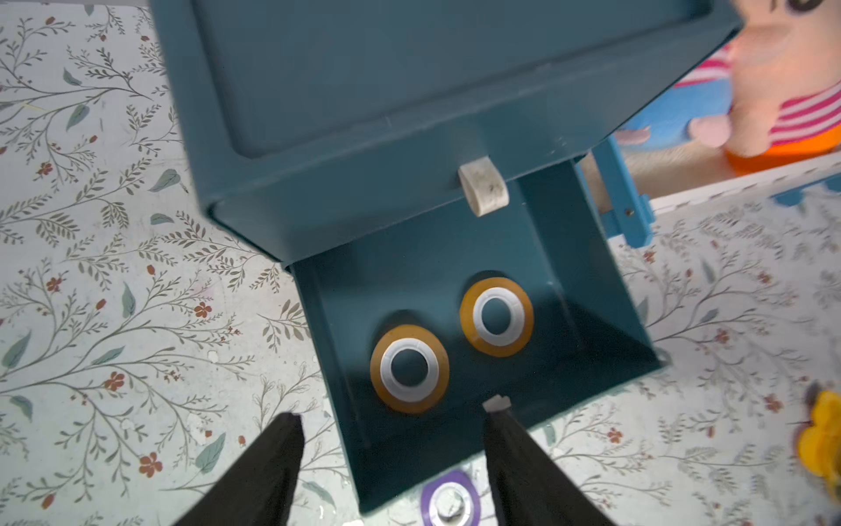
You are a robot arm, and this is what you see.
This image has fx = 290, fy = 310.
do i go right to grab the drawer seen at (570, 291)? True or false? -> True
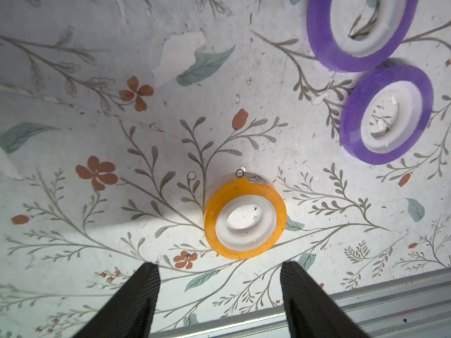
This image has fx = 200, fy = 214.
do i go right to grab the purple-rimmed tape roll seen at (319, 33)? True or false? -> True
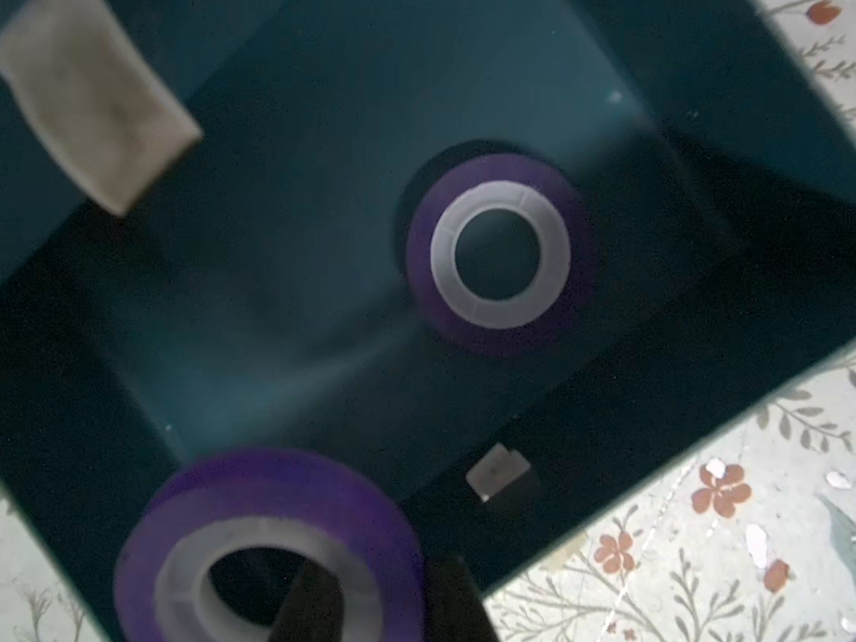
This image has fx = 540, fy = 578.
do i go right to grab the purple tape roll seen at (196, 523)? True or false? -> False
